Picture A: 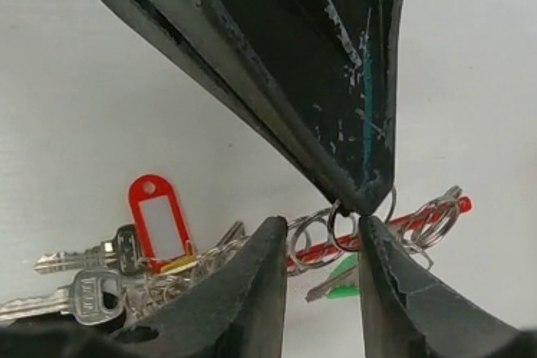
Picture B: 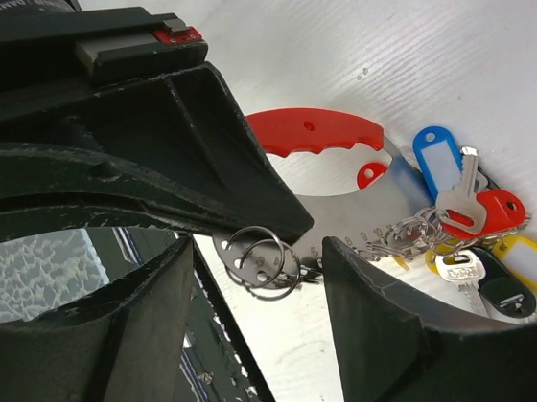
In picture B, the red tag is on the right.
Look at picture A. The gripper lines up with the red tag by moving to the left.
